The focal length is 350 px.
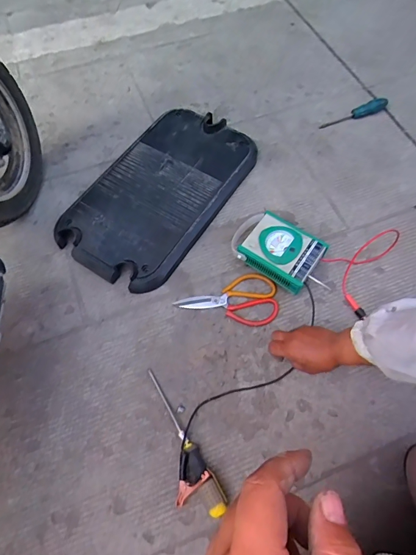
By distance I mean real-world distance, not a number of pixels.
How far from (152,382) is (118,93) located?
0.785 meters

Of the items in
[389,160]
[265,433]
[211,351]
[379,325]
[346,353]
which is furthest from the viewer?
[389,160]

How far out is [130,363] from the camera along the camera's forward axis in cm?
65.6

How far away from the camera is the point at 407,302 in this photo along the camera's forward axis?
48.7cm

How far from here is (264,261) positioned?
0.675 meters

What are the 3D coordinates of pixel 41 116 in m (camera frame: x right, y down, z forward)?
(-0.435, -0.420, 0.915)

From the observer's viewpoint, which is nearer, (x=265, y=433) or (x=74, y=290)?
(x=265, y=433)

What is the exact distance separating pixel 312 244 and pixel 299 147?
32.9cm

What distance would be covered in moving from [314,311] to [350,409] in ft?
0.605

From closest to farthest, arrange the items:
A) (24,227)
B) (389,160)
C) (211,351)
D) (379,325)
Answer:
(379,325)
(211,351)
(24,227)
(389,160)

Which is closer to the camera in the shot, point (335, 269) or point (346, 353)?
point (346, 353)

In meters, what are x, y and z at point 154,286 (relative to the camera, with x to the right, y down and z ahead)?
(-0.108, 0.018, 0.710)

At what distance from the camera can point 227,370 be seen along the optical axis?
65.1 centimetres

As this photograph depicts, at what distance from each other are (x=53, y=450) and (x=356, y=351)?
51.6 centimetres

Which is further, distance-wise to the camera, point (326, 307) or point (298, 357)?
point (326, 307)

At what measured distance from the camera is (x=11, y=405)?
0.625 m

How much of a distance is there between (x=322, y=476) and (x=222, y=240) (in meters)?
0.472

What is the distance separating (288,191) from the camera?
806 mm

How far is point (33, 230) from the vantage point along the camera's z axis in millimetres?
780

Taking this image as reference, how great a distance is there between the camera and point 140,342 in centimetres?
66.0

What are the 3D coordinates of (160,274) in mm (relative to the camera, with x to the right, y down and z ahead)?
(-96, -6, 712)

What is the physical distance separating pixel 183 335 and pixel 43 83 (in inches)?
31.82

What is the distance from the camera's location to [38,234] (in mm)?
774
